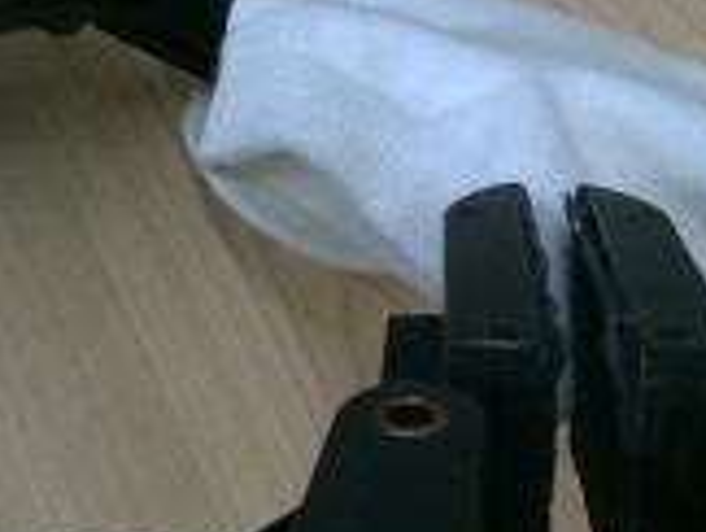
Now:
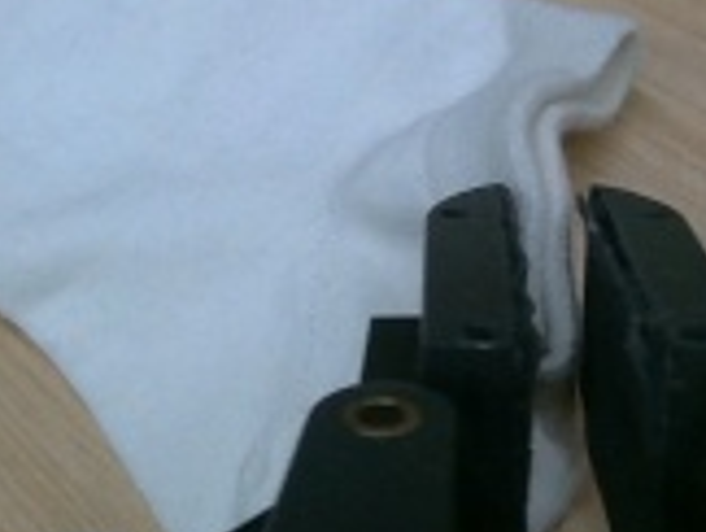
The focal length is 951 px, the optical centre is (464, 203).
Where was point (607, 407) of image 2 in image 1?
on the gripper
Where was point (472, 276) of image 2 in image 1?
on the gripper
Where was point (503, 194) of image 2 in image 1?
on the gripper
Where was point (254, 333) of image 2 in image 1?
out of view
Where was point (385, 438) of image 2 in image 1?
on the gripper
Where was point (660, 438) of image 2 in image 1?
on the gripper
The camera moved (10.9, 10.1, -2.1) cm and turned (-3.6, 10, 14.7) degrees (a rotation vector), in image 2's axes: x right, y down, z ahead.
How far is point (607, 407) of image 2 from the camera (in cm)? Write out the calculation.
In image 1: it moves with the camera, so can't triangulate
Depth by eye ~ 8.5 cm
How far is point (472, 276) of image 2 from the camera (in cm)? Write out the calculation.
In image 1: it moves with the camera, so can't triangulate
Depth by eye ~ 8.4 cm
